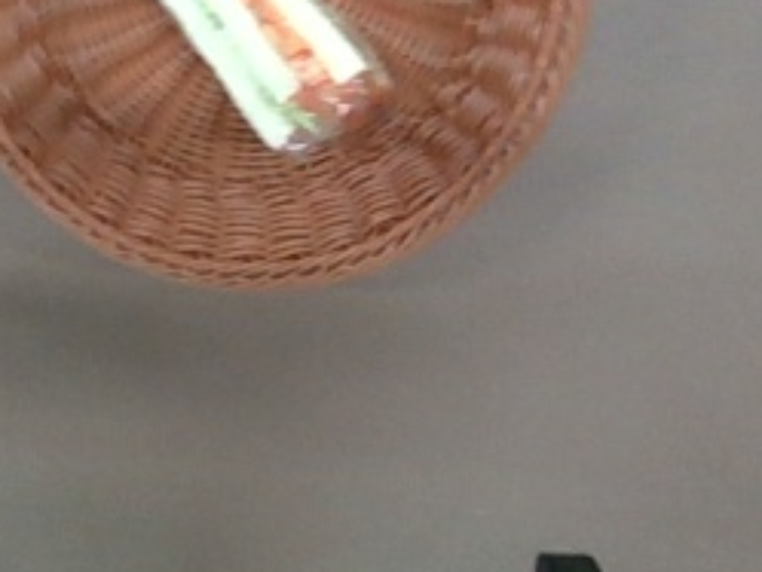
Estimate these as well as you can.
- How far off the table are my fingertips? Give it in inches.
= 17
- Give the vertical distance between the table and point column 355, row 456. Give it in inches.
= 0
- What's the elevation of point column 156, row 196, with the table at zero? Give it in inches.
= 1
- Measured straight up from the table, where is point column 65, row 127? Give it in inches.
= 1
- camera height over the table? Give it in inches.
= 23
